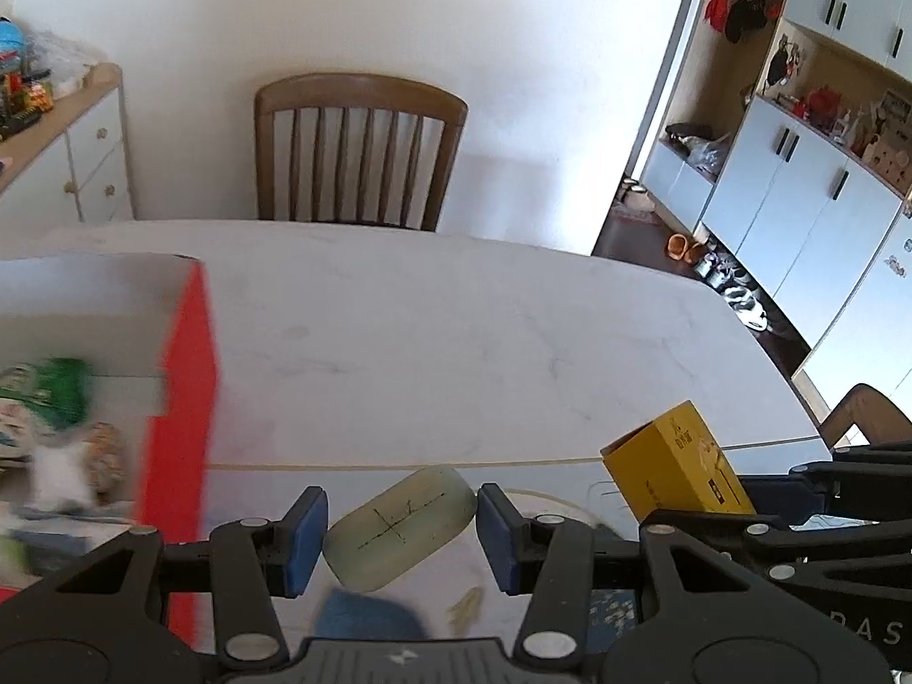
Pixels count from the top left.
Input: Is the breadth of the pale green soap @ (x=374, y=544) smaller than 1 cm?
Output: no
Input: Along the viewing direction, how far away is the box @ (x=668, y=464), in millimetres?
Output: 156 mm
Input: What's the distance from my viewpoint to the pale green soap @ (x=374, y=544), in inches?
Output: 5.6 in
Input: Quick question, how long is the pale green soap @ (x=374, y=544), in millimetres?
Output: 48 mm
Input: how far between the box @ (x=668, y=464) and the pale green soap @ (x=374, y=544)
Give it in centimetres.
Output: 10.3 cm
